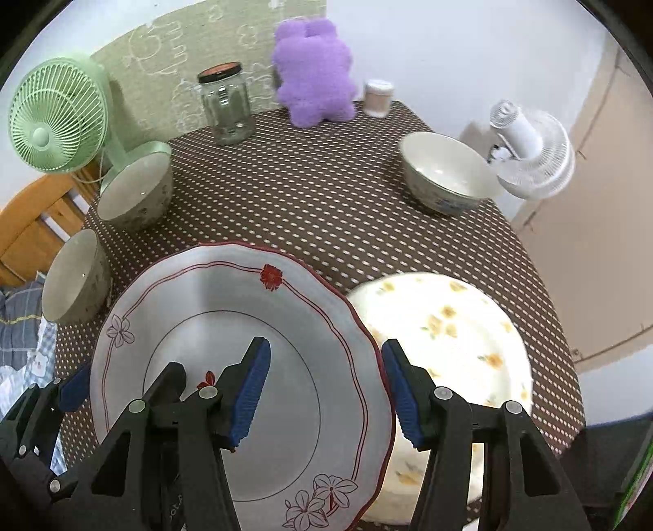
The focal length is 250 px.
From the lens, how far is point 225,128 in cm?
33.1

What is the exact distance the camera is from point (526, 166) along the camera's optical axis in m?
0.444

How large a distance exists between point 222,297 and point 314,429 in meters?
0.085

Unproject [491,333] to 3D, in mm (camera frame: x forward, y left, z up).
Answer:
(178, -143, -46)

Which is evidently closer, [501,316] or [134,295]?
[134,295]

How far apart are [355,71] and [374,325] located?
0.515 meters

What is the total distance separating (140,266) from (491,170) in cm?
45.7

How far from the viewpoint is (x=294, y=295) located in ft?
0.389

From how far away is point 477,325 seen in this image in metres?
0.186

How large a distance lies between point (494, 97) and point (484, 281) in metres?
0.654

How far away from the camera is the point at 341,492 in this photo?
8.2 centimetres

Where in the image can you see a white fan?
(531, 148)

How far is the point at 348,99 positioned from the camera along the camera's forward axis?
0.352 m

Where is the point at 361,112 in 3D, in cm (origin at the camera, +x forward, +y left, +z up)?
(42.0, -7.5, 33.5)

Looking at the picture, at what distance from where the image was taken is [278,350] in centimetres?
12.6

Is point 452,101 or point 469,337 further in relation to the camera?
point 452,101

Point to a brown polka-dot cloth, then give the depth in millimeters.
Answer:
(310, 192), 307 millimeters

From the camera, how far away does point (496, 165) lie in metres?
0.506

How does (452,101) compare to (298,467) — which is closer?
(298,467)
